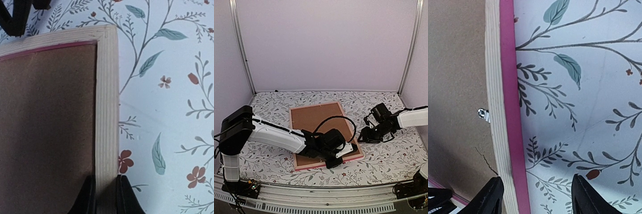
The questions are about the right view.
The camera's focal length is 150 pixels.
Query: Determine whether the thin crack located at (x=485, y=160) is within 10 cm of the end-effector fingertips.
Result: Yep.
